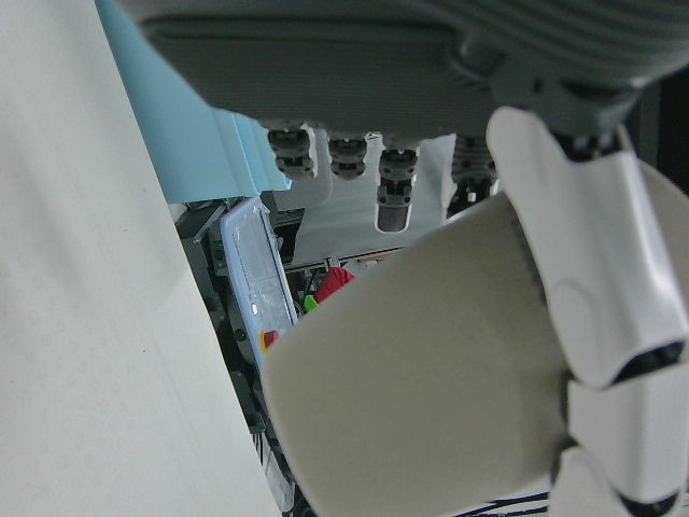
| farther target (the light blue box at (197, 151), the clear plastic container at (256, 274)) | clear plastic container |
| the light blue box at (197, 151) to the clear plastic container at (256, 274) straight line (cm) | 25 |
